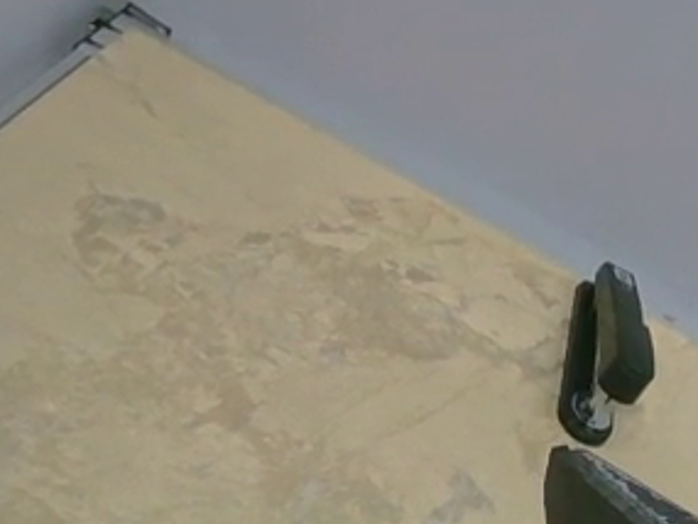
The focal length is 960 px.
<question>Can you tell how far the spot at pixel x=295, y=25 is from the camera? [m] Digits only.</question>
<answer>0.730</answer>
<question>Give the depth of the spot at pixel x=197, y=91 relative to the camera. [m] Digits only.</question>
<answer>0.697</answer>
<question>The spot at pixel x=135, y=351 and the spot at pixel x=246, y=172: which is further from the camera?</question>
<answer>spot at pixel x=246, y=172</answer>
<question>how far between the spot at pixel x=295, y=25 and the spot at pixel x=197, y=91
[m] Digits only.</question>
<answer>0.094</answer>
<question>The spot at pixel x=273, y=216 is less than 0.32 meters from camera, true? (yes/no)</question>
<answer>no</answer>
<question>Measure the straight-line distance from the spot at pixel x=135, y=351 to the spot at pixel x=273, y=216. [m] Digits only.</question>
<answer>0.159</answer>
